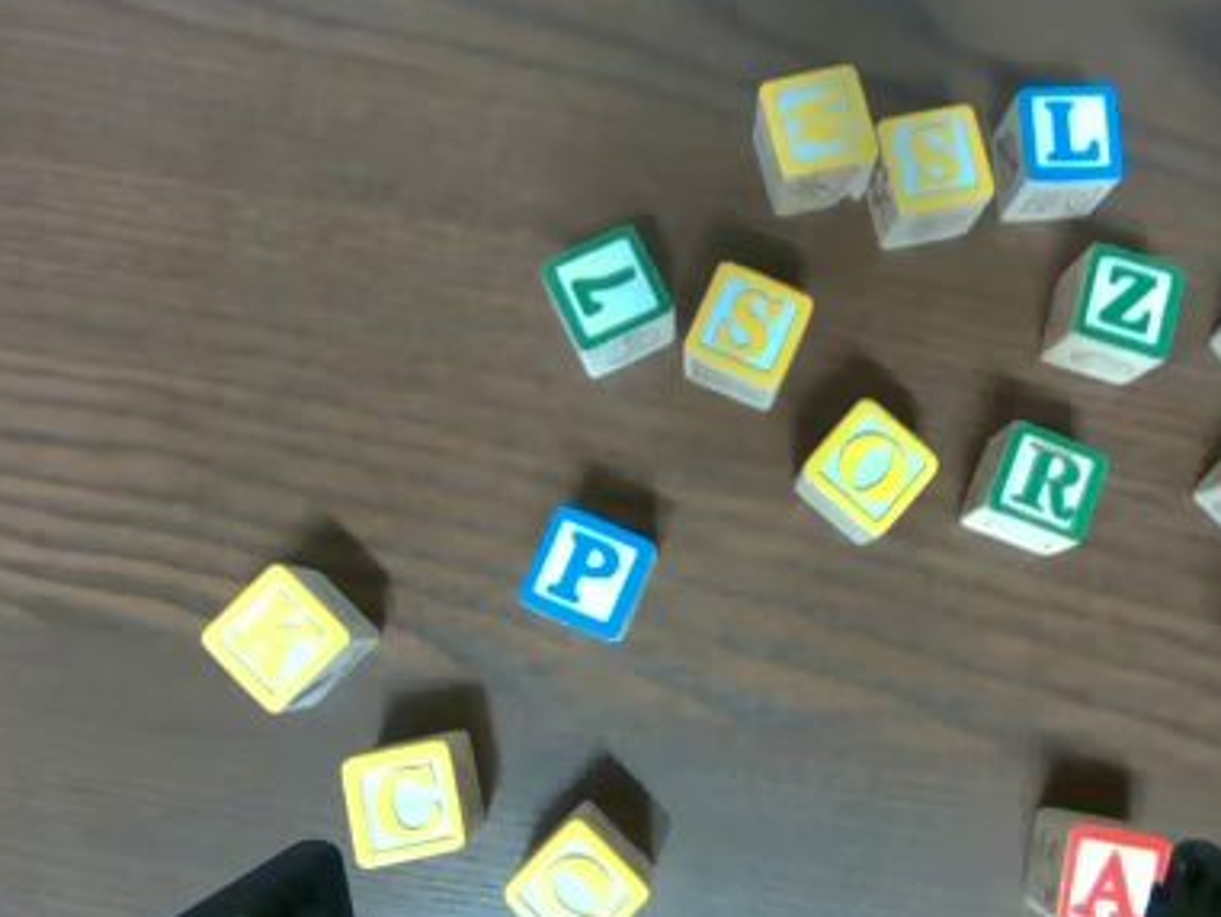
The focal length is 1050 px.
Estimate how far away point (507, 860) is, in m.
0.31
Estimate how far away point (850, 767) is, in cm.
32.1
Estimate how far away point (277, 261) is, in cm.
32.8
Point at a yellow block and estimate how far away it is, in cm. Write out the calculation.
Position in the image: (934, 149)
Endpoints: (882, 170), (986, 151)
Size in the image = √((986 - 882)² + (170 - 151)²) = 106 px
Real size ≈ 3.2 cm
Distance from the camera = focal length × real size / size in the image = 1050 × 3.2 / 106 = 31.7 cm
